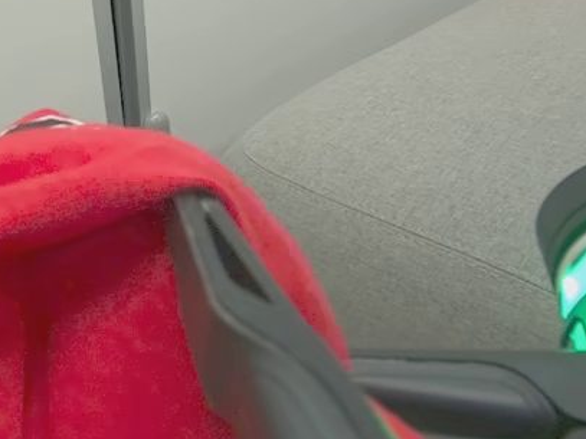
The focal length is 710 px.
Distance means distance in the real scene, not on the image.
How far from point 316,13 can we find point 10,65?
53.0 centimetres

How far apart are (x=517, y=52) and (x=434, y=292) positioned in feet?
0.932

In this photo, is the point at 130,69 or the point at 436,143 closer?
the point at 436,143

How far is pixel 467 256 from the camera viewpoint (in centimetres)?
49.9

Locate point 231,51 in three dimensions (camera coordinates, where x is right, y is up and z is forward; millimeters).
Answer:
(-77, 225, 955)

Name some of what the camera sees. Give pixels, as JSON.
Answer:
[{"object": "cloth", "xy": [29, 347]}]

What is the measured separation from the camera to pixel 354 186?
1.820ft

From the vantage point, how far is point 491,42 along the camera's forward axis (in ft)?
2.364

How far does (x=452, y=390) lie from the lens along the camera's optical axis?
0.446ft

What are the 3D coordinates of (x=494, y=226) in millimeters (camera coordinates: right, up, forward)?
(120, -3, 504)

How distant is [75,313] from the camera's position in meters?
0.101

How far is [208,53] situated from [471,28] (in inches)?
12.39

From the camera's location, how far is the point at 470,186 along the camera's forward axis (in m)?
0.531

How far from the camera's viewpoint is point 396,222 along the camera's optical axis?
52.8 cm

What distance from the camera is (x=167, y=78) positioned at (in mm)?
877

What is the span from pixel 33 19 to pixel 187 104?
11.27 inches
